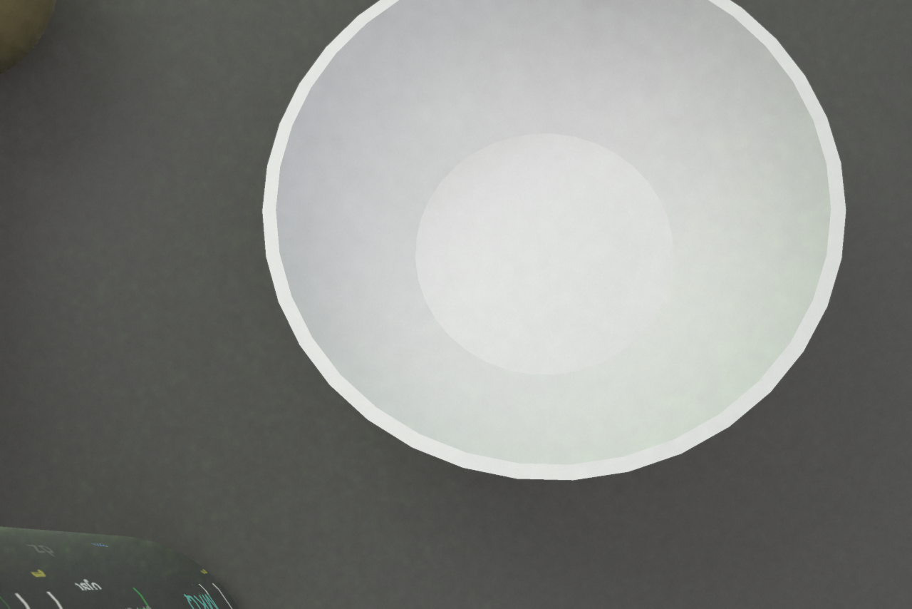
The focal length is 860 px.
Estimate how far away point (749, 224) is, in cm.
20.4
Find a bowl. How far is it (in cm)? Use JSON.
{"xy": [553, 226], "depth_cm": 22.4}
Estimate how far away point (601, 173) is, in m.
0.228
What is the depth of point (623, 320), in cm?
21.5
